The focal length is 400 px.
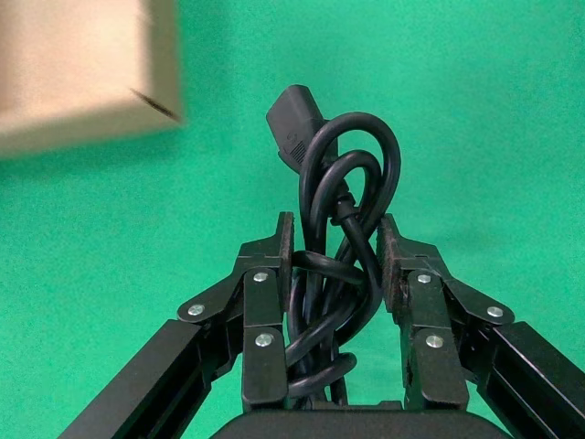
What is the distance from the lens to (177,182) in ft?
1.047

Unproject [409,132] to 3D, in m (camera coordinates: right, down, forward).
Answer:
(0.085, -0.063, 0.285)

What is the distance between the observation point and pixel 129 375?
0.088 meters

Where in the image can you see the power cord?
(340,178)

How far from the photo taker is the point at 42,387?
1.090 ft

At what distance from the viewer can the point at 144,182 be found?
325 millimetres

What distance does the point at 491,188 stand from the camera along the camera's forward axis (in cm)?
27.0

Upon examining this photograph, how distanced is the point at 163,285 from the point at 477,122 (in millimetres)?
265

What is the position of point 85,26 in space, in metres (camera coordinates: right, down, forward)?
(-0.169, -0.157, 0.333)

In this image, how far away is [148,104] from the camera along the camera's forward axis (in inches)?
11.20

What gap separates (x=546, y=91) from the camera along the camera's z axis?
0.267m

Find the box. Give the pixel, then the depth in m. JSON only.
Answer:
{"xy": [52, 79], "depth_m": 0.336}

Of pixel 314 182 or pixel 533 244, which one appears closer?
pixel 314 182

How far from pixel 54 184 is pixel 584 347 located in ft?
1.377

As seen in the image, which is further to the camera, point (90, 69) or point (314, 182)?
point (90, 69)

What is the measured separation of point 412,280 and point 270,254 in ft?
0.157

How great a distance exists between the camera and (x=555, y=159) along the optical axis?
26.3cm

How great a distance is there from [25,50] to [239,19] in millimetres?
185
